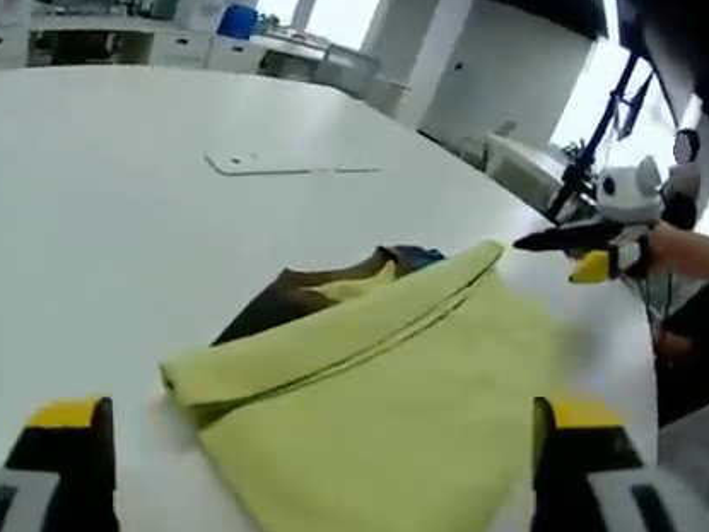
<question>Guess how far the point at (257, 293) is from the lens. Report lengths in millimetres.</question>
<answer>248</answer>
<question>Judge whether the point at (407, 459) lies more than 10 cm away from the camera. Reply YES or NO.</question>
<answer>YES</answer>
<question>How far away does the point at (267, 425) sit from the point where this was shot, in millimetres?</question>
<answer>166</answer>
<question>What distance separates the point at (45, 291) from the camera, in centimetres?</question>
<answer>16.5</answer>
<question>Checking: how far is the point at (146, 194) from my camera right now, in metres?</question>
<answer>0.284</answer>
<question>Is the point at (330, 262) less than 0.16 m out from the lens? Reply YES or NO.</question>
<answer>NO</answer>
